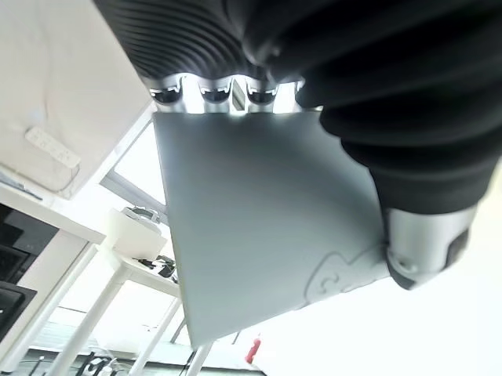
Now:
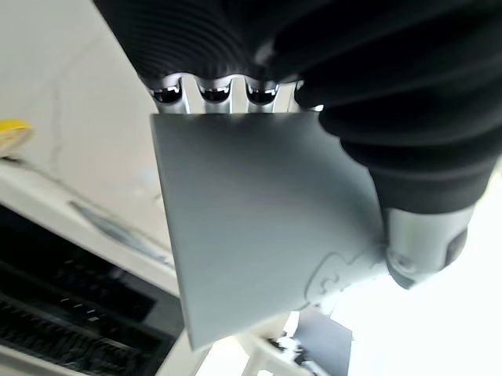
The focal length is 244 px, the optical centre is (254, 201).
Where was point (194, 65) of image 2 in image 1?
on the gripper
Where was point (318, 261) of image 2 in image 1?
moved
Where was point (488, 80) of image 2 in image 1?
on the gripper
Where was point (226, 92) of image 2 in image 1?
on the gripper
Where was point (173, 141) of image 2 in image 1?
moved
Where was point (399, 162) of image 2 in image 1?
on the gripper
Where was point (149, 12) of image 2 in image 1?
on the gripper
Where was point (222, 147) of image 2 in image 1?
moved
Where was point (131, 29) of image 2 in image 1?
on the gripper
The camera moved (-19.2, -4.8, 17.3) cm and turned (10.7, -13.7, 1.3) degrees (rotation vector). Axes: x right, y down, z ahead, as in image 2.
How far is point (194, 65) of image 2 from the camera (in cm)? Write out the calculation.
In image 1: it moves with the camera, so can't triangulate
Estimated depth ≈ 7.6 cm
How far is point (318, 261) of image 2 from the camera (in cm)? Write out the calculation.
In image 1: it moved, so can't triangulate
Estimated depth ≈ 9.1 cm
